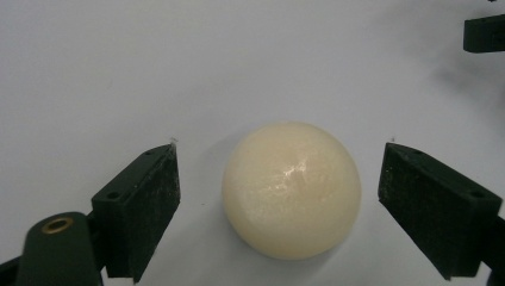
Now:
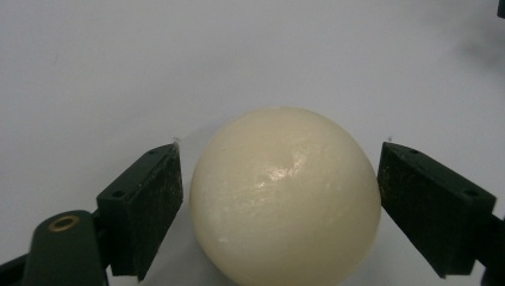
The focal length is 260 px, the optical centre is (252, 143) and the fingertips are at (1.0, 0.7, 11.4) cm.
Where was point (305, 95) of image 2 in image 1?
[306, 113]
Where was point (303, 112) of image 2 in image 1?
[304, 125]
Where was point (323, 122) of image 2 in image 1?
[320, 132]
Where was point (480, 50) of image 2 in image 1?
[452, 76]
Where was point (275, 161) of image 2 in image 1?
[285, 160]
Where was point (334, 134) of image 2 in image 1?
[328, 141]
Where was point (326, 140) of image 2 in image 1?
[322, 145]
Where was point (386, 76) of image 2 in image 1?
[374, 98]
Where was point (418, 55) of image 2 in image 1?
[402, 80]
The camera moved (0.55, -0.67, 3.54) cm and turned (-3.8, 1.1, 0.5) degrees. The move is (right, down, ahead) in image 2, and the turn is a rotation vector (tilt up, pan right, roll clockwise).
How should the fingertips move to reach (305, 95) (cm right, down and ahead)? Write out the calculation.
In image 1: (306, 113)
Lens distortion: small
Without the rotation = (306, 113) rotated by (3.8, -1.1, -0.5) degrees = (301, 95)
Parallax in x = 301 - 305 = -4 px, too small to triangulate
Estimated depth ≈ 14.7 cm
Right of the camera = (x - centre x) × depth / focal length = (305 - 252) × 14.7 / 260 = 3.0 cm
Down from the camera = (y - centre y) × depth / focal length = (95 - 143) × 14.7 / 260 = -2.7 cm
From the fingertips = (right, down, depth) - fingertips = (3.0, -2.7, 14.7) - (1.0, 0.7, 11.4) = (2.0, -3.4, 3.3) cm
Would closing now pinch that exact spot? no
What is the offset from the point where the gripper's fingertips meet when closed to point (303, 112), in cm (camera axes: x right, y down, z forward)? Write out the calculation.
In image 1: (304, 125)
Lens distortion: small
Without the rotation = (304, 125) rotated by (3.8, -1.1, -0.5) degrees = (299, 107)
Parallax in y = 107 - 112 = -5 px, too small to triangulate
Estimated depth ≈ 10.1 cm
Right of the camera = (x - centre x) × depth / focal length = (303 - 252) × 10.1 / 260 = 2.0 cm
Down from the camera = (y - centre y) × depth / focal length = (112 - 143) × 10.1 / 260 = -1.2 cm
From the fingertips = (right, down, depth) - fingertips = (2.0, -1.2, 10.1) - (1.0, 0.7, 11.4) = (1.0, -1.9, -1.3) cm
Would closing now pinch that exact spot? no
